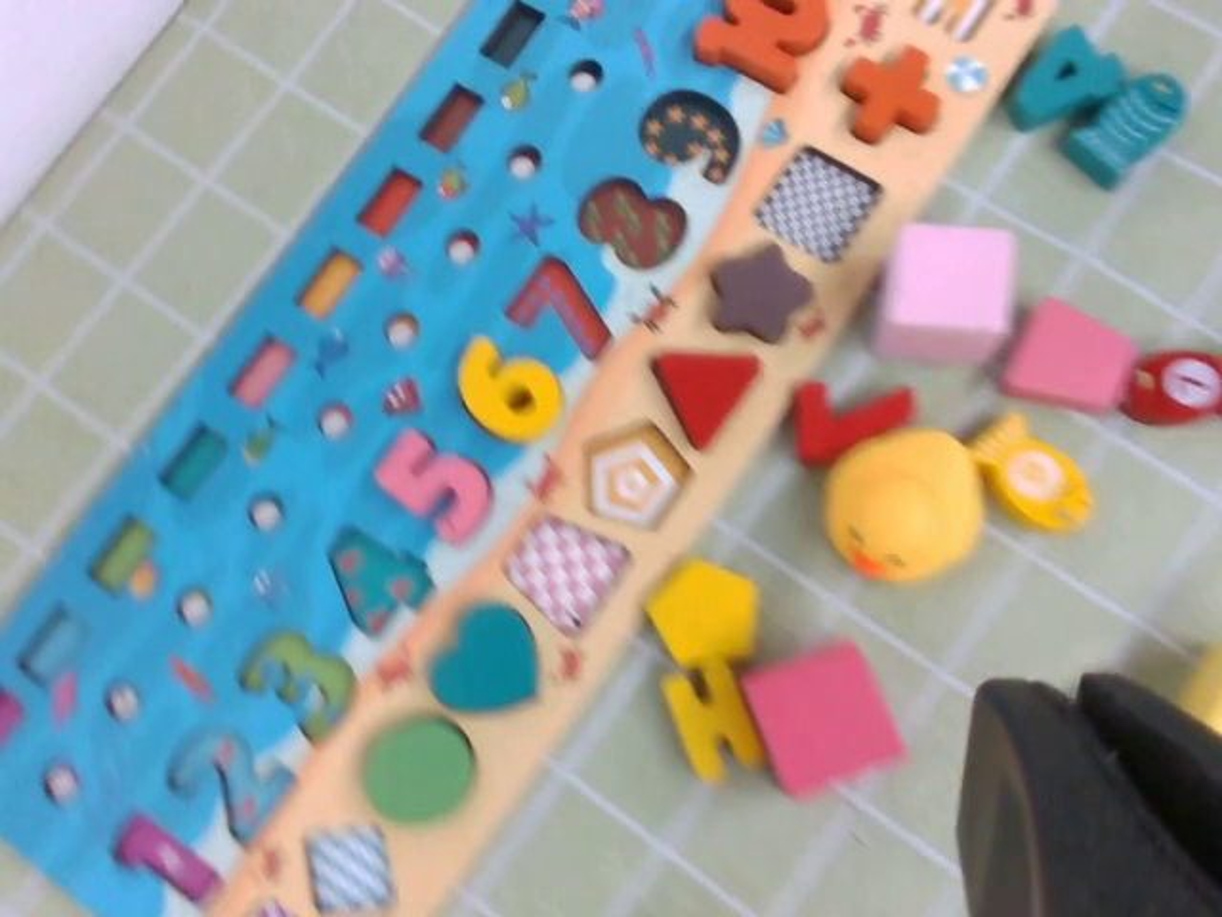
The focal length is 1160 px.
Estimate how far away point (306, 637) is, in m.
0.39
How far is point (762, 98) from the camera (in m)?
0.43
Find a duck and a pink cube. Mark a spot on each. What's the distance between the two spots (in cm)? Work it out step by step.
Duck: pixel (902, 501), depth ≈ 35.2 cm
Pink cube: pixel (821, 717), depth ≈ 33.7 cm
Offset across the image ≈ 6.8 cm
Depth offset = 35.2 - 33.7 = 1.5 cm
Straight-line distance = √(offset across the image² + depth offset²) = √(6.8² + 1.5²) = 7.0 cm
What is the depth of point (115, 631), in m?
0.40
